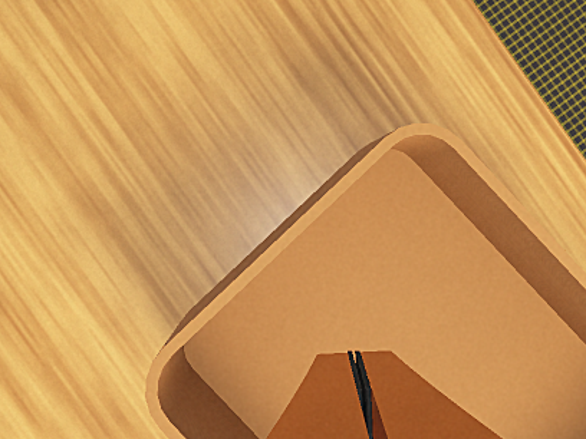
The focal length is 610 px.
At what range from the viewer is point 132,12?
328 mm

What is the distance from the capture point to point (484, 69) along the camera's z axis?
33.7 cm

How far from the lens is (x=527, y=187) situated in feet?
1.12

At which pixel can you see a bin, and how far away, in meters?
(470, 333), 0.339 meters

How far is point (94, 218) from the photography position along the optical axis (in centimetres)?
33.1

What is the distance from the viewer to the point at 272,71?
0.33m

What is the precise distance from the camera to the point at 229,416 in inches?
12.71

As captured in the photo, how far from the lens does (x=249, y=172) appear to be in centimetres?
33.4
